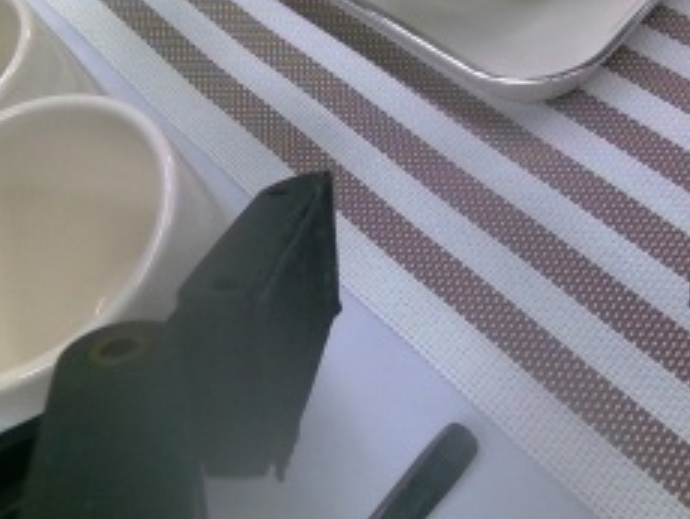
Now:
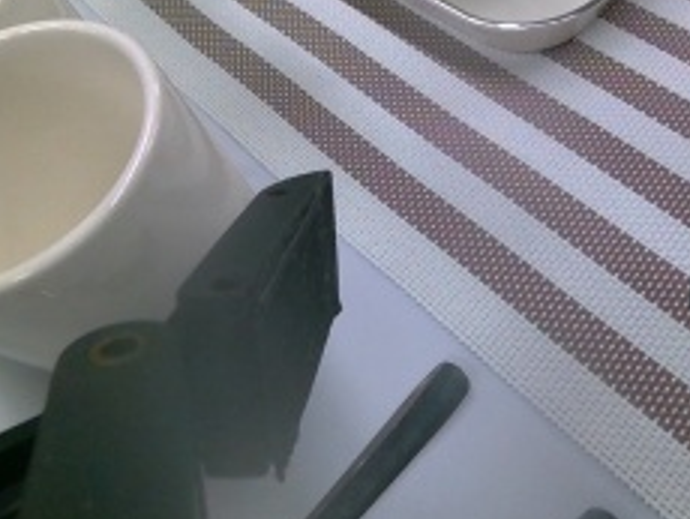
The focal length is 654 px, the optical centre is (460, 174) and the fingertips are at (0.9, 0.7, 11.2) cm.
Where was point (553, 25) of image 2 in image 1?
[559, 80]
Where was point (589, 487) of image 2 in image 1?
out of view
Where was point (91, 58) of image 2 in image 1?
[107, 135]
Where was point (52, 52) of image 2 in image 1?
[68, 128]
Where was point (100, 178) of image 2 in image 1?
[119, 263]
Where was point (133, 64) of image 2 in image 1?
[147, 140]
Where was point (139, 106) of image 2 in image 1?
[156, 185]
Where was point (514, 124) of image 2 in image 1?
[518, 176]
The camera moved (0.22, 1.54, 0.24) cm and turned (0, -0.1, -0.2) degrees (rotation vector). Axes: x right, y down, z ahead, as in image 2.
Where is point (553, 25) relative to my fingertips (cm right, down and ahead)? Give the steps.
Match in image 1: (559, 80)
Lens distortion: small
Without the rotation = (559, 80) rotated by (0, 0.1, 0.2) degrees = (560, 80)
Parallax in y = 80 - 25 = 55 px
Pixels from centre = 80 - 174 = -94 px
Depth = (focal length × move down - pixels from centre × move ahead) / parallax = (654 × 1.54 - (-94) × 0.24) / 55 = (1007.16 - (-22.56)) / 55 = 1029.72 / 55 = 18.7 cm
Right of the camera = (x - centre x) × depth / focal length = (553 - 460) × 18.7 / 654 = 2.7 cm
Down from the camera = (y - centre y) × depth / focal length = (25 - 174) × 18.7 / 654 = -4.3 cm
Offset = (right, down, depth) - fingertips = (2.7, -4.3, 18.7) - (0.9, 0.7, 11.2) = (1.8, -5.0, 7.5) cm
If I closed now, would that point be between the fingertips? no
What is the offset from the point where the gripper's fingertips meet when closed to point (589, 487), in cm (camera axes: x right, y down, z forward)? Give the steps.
Match in image 1: out of view, so can't triangulate
Depth ≈ 13.9 cm
Right of the camera = (x - centre x) × depth / focal length = (589 - 460) × 13.9 / 654 = 2.7 cm
Down from the camera = (y - centre y) × depth / focal length = (487 - 174) × 13.9 / 654 = 6.7 cm
Offset = (right, down, depth) - fingertips = (2.7, 6.7, 13.9) - (0.9, 0.7, 11.2) = (1.8, 6.0, 2.7) cm
If I closed now, would that point be between the fingertips? no
